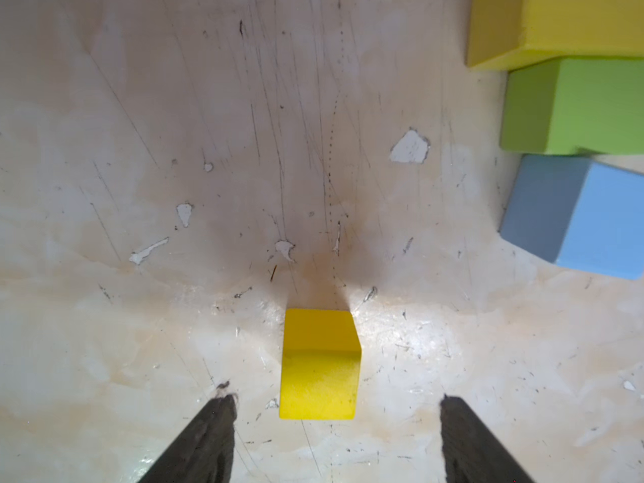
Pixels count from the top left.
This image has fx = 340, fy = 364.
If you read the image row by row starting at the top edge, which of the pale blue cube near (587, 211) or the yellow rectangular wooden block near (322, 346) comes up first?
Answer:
the pale blue cube
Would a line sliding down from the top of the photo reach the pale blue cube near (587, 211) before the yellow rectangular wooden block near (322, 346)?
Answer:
yes
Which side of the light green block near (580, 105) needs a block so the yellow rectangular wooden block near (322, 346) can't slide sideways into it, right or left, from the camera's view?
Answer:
left
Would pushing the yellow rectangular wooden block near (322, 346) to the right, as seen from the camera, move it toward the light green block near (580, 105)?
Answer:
yes
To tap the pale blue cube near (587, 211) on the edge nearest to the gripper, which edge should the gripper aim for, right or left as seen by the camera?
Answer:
left
